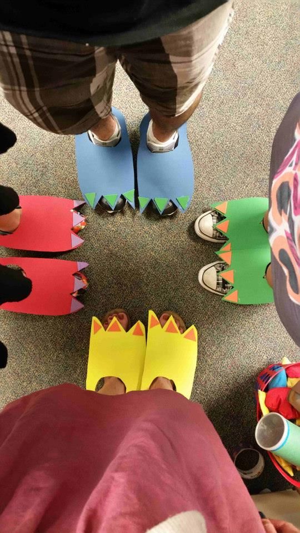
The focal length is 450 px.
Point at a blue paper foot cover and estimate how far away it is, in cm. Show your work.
Pixel: (106, 168)
Edges: (111, 208), (113, 107)
Size in the image = √((113 - 111)² + (208 - 107)²) = 101 px
True size ≈ 28.0 cm
Distance = focal length · true size / size in the image = 450 · 28.0 / 101 = 124.8 cm
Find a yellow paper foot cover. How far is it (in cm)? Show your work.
Pixel: (170, 354)
Edges: (152, 311), (186, 397)
Size in the image = √((186 - 152)² + (397 - 311)²) = 92 px
True size ≈ 25.1 cm
Distance = focal length · true size / size in the image = 450 · 25.1 / 92 = 122.8 cm
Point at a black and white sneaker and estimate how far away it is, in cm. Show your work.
Pixel: (214, 278)
Edges: (207, 265), (223, 295)
Size in the image = √((223 - 207)² + (295 - 265)²) = 34 px
True size ≈ 9.5 cm
Distance = focal length · true size / size in the image = 450 · 9.5 / 34 = 125.7 cm
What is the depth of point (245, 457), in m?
1.174
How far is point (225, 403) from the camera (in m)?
1.209
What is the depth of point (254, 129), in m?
1.297
